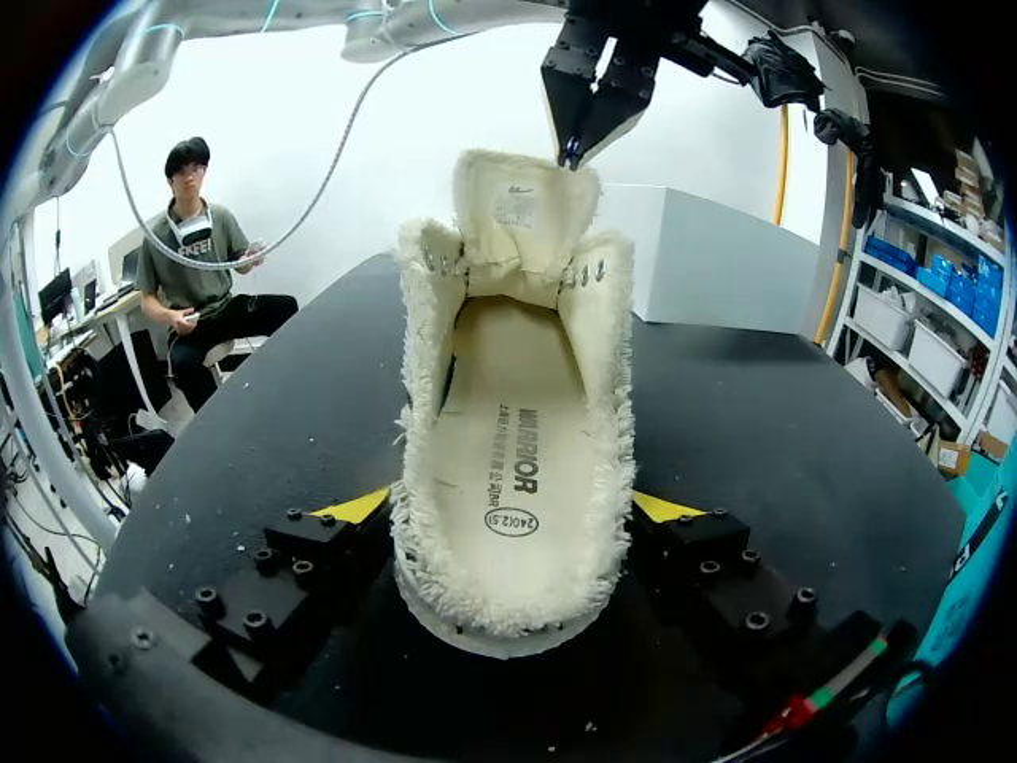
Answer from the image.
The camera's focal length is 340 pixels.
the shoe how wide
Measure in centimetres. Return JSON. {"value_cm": 7}
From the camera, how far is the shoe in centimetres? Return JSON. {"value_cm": 11}
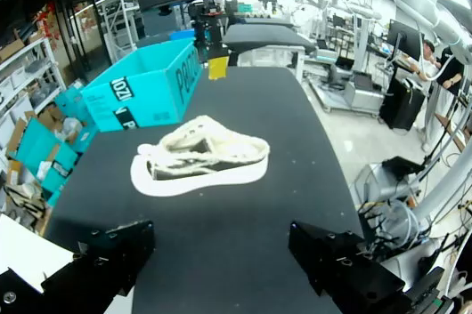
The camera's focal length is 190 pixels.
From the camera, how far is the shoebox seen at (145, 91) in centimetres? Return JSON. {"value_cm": 41}
